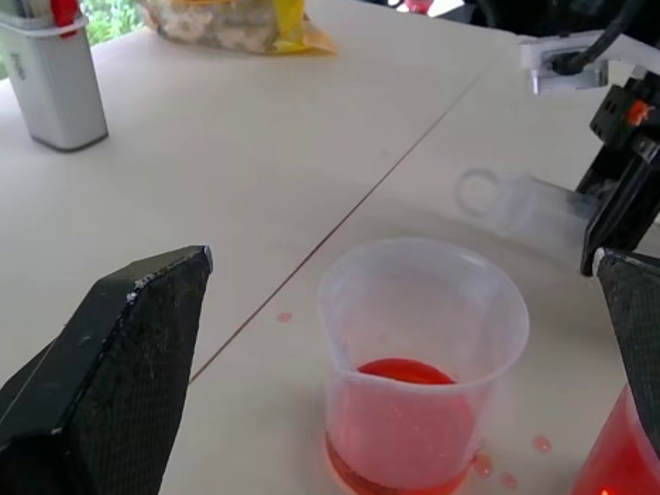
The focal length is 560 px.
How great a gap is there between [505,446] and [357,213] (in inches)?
6.97

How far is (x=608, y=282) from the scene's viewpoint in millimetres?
96

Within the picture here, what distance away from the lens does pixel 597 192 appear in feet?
0.974

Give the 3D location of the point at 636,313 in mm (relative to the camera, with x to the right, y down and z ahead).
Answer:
(49, 11, 86)

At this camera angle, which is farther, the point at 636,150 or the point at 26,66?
the point at 26,66

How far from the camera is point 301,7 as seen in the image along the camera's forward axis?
1.903ft

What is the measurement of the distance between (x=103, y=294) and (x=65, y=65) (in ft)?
1.273

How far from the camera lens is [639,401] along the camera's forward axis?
0.280 ft

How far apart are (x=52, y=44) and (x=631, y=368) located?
420mm

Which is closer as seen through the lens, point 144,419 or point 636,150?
point 144,419

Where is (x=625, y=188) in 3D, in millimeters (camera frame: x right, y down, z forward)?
(142, -29, 259)

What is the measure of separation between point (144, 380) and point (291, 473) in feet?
0.568

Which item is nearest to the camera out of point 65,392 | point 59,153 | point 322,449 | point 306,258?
point 65,392

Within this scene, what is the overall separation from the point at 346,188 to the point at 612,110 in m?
0.183

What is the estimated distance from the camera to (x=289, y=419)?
0.811ft

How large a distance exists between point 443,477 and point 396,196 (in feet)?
0.685

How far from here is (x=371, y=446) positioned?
212 mm

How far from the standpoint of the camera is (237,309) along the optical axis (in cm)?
30.0

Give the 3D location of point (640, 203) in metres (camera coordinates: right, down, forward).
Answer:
(0.150, -0.021, 0.259)

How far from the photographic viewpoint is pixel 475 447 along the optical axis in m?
0.226

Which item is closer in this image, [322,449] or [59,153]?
[322,449]

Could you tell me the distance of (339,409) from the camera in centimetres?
21.9

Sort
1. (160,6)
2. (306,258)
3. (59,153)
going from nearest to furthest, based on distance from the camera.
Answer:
(306,258) < (59,153) < (160,6)
